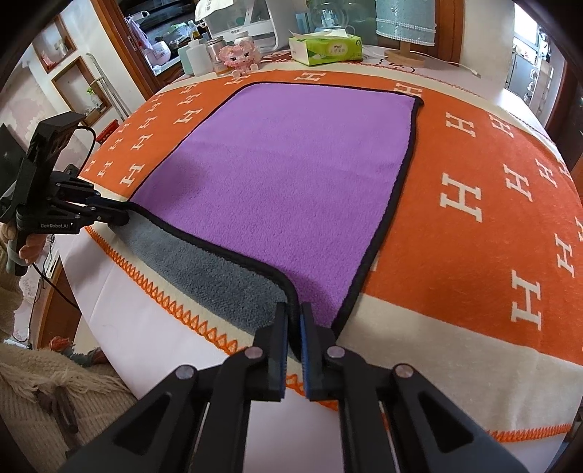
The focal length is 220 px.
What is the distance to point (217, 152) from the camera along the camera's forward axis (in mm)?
237

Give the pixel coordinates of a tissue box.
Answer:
(326, 47)

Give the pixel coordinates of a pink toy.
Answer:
[241, 58]

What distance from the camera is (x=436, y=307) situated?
0.419 feet

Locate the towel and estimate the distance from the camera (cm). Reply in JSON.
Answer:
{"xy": [284, 175], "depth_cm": 19.8}

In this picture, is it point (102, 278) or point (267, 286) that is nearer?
point (267, 286)

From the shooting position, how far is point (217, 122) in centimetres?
27.3

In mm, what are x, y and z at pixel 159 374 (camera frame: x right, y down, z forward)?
(-111, 105, 141)

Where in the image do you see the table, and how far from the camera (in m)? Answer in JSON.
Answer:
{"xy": [474, 226], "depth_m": 0.145}

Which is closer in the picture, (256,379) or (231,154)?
(256,379)

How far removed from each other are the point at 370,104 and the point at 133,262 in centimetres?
34.0

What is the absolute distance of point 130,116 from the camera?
0.486 metres

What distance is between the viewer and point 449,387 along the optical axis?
0.100 m

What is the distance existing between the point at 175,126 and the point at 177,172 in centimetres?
17.0

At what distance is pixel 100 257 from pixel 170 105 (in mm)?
405

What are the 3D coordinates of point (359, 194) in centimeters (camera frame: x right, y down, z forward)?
(5.5, -4.6, 17.3)

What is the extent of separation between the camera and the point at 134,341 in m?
0.158

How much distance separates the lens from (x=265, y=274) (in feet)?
0.490

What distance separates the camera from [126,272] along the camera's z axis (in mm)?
193

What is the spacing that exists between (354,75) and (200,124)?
28.0 centimetres

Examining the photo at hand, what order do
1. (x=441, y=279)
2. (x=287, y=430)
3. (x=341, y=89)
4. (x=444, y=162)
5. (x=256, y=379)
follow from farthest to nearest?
(x=341, y=89)
(x=444, y=162)
(x=441, y=279)
(x=287, y=430)
(x=256, y=379)
